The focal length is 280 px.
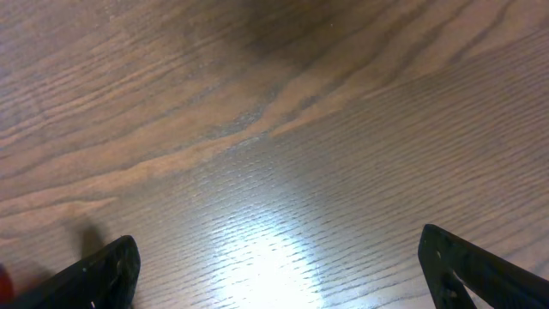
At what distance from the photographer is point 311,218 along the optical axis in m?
0.223

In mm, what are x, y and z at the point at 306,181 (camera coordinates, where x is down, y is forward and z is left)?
(22, 220, -27)

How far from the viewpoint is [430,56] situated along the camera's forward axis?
20.3cm

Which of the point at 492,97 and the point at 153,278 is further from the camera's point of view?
the point at 153,278

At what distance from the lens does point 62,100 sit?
0.225 meters

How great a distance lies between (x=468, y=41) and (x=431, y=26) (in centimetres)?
3.0

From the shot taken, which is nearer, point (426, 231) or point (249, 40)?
point (426, 231)

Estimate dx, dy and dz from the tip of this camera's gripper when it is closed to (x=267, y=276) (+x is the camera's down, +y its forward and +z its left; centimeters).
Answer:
(6.8, 13.6, 0.4)

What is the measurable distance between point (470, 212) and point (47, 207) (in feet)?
1.141

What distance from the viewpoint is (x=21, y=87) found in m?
0.226

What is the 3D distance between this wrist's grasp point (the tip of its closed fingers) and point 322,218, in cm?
13.5

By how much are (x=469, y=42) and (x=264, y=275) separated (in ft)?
0.780

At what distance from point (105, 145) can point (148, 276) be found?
0.385ft

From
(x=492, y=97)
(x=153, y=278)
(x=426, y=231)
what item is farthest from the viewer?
(x=153, y=278)

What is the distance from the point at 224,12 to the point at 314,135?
11.5cm

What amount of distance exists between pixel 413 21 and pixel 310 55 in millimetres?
79

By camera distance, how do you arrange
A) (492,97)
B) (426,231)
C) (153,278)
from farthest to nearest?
(153,278), (492,97), (426,231)

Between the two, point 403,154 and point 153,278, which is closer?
point 403,154

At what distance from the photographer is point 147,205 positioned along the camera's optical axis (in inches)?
9.08

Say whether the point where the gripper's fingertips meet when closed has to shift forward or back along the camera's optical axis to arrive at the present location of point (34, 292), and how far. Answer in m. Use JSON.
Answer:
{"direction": "back", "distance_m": 0.034}

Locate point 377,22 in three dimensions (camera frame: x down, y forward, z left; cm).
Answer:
(-9.6, 20.3, -7.7)

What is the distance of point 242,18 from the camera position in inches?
8.22

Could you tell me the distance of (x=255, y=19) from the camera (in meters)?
0.208

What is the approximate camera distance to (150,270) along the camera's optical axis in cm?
23.7

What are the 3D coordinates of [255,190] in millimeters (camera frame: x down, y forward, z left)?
(29, 223, 13)

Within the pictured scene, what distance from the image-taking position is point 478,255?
2.79 inches

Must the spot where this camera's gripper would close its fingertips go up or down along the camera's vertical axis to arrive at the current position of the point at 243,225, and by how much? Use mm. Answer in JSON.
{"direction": "down", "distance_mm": 24}
